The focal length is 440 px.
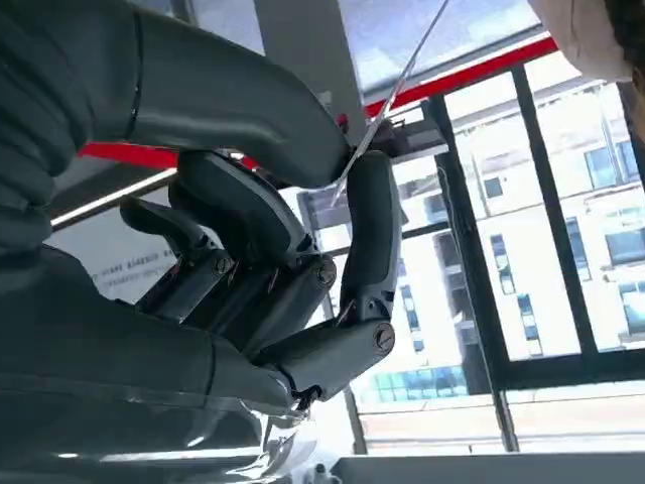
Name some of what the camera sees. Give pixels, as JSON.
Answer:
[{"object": "card", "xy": [388, 100]}]

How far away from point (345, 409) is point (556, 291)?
2007 millimetres

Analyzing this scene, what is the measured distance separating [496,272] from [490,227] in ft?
1.114

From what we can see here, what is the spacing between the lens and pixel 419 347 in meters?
3.601

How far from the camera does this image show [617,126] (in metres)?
2.773

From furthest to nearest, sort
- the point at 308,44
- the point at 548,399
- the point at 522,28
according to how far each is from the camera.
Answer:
1. the point at 548,399
2. the point at 522,28
3. the point at 308,44

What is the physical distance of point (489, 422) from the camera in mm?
3347

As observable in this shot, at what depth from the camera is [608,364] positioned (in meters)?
2.688

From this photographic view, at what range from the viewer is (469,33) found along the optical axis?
2.581m

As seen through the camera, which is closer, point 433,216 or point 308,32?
point 308,32

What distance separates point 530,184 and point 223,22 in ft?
7.498

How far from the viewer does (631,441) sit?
2930 mm

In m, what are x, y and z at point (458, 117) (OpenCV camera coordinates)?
(1.049, -0.960, 3.307)

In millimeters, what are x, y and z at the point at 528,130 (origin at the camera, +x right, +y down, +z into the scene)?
(1477, -797, 3029)

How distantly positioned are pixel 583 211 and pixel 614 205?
189 millimetres

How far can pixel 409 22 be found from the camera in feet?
7.656

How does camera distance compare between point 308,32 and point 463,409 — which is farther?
point 463,409

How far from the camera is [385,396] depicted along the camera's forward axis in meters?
3.769
